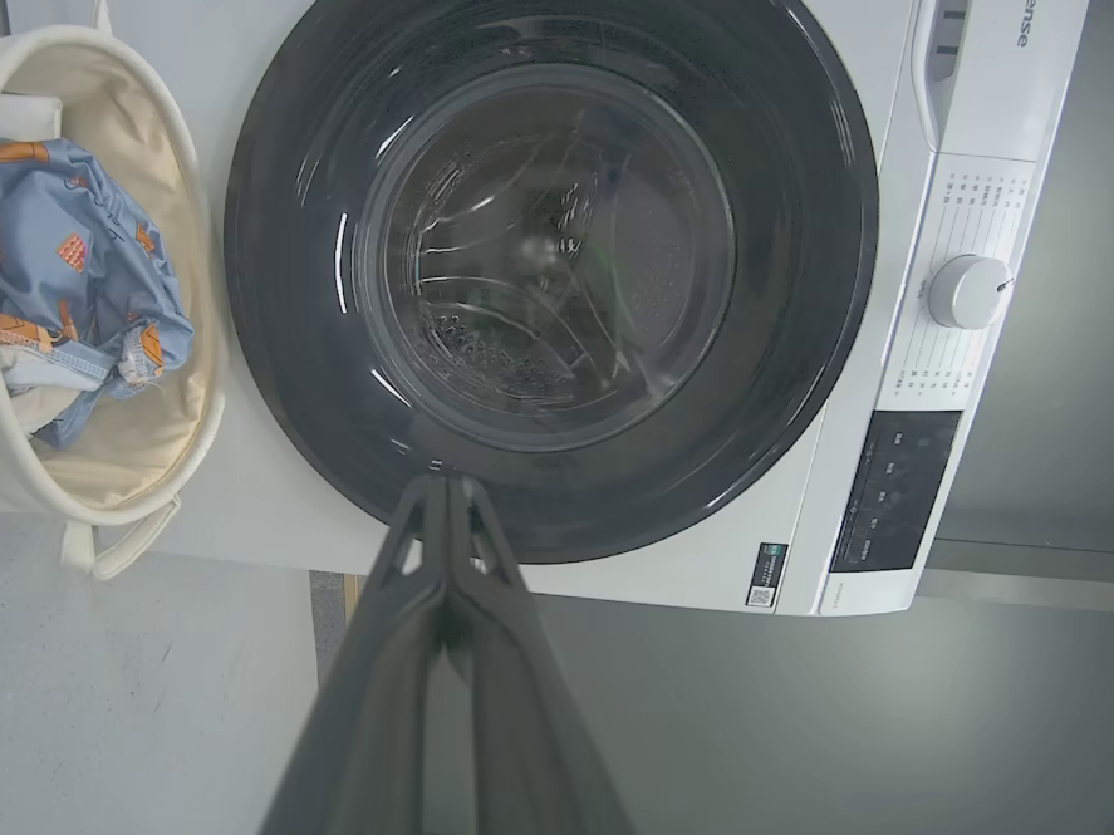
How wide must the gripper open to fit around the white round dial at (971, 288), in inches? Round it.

2 inches

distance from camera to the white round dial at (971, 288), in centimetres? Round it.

42 centimetres

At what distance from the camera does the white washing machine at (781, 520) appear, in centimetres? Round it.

52 centimetres

